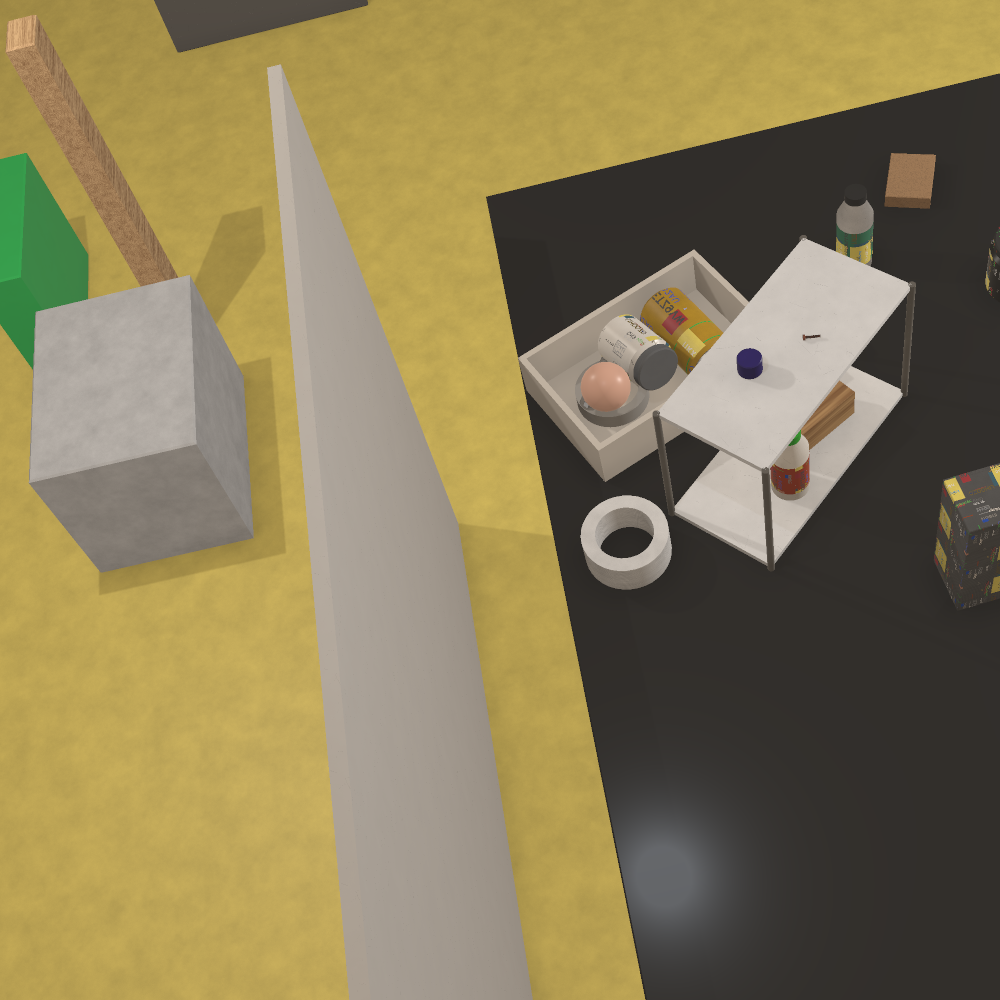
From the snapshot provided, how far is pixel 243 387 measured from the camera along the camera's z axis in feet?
11.213

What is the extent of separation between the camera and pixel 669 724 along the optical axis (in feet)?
5.972

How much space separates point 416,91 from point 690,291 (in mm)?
1919

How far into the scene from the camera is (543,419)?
2.102 meters

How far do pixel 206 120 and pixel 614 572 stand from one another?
2.502 meters

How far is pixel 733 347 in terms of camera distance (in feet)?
5.993

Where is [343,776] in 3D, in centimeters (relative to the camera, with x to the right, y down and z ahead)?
(-15.6, 27.6, 149.7)

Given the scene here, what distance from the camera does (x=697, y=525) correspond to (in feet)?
6.424

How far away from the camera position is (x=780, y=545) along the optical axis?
1917mm

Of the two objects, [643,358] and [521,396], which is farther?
[521,396]

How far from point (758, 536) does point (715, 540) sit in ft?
0.183

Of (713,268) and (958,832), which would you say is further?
(713,268)

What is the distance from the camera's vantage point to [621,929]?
102.60 inches

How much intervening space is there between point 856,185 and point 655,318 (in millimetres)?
325

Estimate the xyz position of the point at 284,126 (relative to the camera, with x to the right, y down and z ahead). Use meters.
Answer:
(-0.292, -0.507, 2.035)

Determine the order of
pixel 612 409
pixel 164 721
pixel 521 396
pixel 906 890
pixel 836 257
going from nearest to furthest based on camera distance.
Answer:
pixel 906 890, pixel 836 257, pixel 612 409, pixel 164 721, pixel 521 396

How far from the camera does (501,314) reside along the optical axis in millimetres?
3409
